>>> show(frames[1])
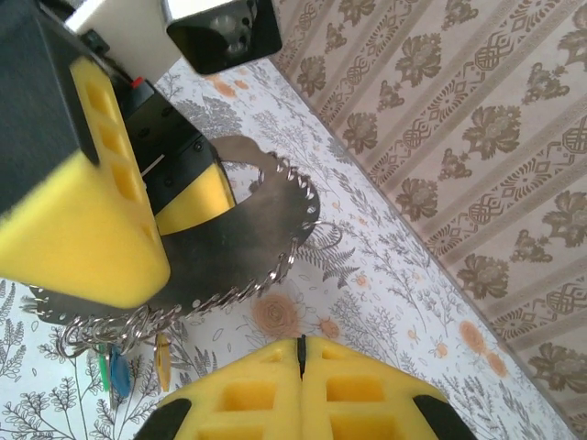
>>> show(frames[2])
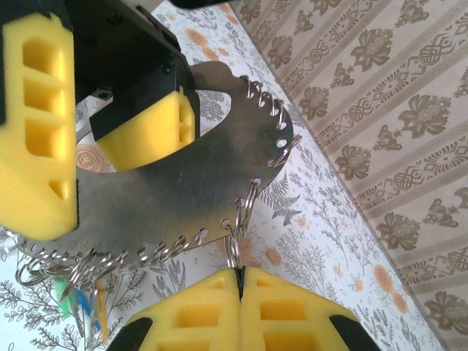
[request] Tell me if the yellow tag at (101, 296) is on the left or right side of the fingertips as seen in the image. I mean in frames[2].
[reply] left
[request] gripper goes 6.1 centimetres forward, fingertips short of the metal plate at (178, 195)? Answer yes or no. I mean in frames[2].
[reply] no
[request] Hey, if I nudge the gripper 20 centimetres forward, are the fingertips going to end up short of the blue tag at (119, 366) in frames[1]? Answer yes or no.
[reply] no
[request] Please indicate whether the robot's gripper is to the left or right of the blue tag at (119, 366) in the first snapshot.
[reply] right
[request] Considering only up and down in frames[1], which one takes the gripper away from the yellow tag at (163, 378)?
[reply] up
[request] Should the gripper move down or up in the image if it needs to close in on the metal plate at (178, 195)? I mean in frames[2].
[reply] up
